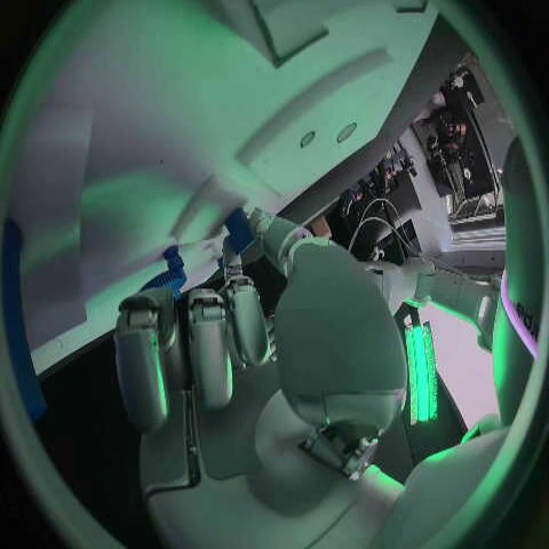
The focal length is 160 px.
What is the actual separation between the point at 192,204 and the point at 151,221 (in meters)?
0.028

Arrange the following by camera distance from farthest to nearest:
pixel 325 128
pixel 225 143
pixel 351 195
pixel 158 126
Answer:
pixel 351 195 → pixel 325 128 → pixel 225 143 → pixel 158 126

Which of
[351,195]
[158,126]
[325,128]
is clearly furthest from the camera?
[351,195]

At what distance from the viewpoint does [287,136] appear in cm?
8.1

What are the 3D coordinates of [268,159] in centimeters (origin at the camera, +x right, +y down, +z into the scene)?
(-0.1, -6.2, 9.2)

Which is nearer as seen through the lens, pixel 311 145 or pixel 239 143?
pixel 239 143

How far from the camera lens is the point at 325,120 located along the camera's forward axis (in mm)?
80

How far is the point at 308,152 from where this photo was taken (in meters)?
0.109

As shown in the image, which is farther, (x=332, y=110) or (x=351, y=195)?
(x=351, y=195)

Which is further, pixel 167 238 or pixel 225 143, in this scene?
pixel 167 238

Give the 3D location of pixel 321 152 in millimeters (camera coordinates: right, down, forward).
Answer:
(47, -89, 120)

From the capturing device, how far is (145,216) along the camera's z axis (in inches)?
2.62

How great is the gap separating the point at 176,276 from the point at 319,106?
14.2 centimetres

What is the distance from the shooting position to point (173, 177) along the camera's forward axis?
0.201ft

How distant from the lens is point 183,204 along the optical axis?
83 mm

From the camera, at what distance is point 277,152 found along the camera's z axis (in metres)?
0.091

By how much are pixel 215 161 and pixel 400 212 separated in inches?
62.06

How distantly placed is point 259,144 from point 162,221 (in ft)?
0.229

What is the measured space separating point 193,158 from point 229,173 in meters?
0.029

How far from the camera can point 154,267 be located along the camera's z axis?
11.9cm

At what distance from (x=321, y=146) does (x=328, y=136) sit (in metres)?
0.011

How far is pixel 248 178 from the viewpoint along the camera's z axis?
0.338 feet

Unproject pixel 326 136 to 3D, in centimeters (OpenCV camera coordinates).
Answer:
(4.4, -8.7, 9.9)
